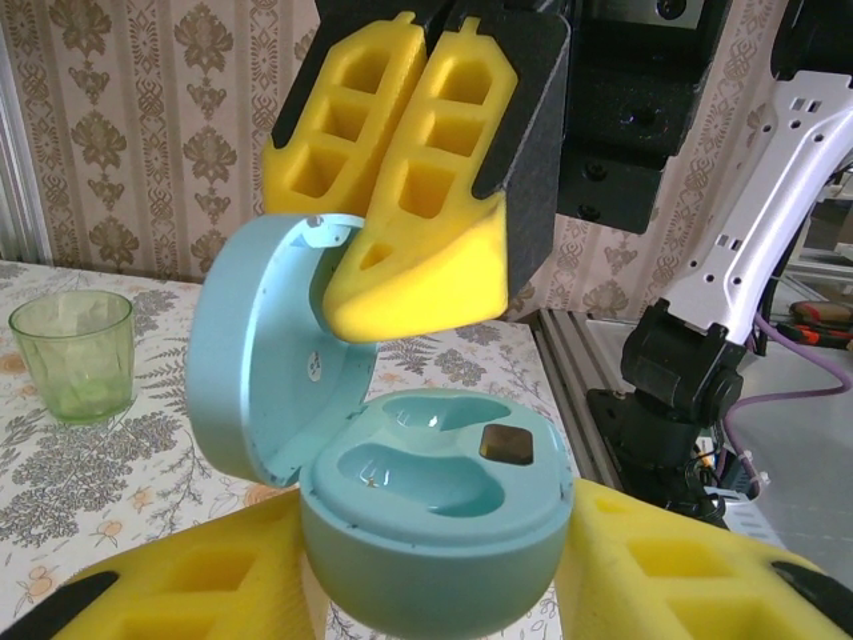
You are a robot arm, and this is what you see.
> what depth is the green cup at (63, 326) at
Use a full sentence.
The estimated depth of the green cup at (63, 326) from the camera is 434 mm.
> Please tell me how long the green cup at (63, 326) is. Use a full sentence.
End to end, the green cup at (63, 326) spans about 111 mm.
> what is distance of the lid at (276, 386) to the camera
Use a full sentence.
The depth at the lid at (276, 386) is 79 mm.
